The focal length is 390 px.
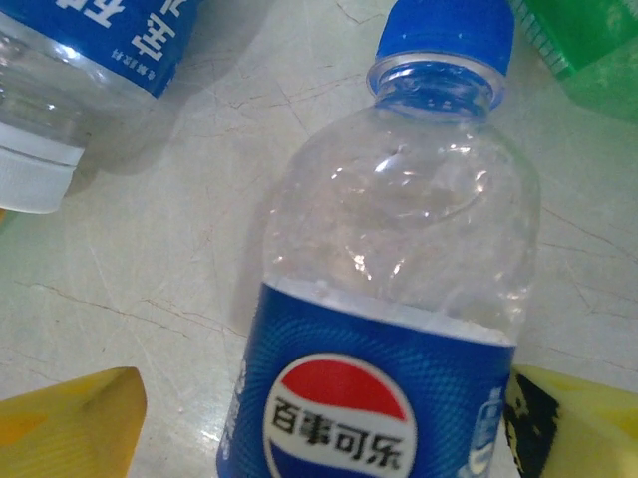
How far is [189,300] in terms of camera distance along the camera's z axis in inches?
5.18

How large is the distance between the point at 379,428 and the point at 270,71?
0.107 m

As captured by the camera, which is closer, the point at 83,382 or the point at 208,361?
the point at 83,382

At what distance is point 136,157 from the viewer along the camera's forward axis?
135 mm

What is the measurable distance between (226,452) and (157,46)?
3.77 inches

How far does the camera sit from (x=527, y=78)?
11.0 centimetres

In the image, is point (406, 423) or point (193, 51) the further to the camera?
point (193, 51)

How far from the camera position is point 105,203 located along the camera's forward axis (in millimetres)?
138

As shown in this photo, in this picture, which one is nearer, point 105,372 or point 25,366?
point 105,372

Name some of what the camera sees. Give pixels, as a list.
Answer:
- clear blue-label bottle (389, 330)

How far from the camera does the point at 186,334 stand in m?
0.132

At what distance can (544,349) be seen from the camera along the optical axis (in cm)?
11.0

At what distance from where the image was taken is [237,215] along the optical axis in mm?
128

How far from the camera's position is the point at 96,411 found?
0.245 feet

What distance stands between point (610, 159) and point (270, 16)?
109 mm

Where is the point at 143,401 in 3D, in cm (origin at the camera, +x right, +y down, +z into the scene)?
(-4.1, 3.9, 9.3)

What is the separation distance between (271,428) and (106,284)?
0.098 meters

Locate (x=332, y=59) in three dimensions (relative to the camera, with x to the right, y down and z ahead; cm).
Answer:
(0.6, -5.6, 12.1)
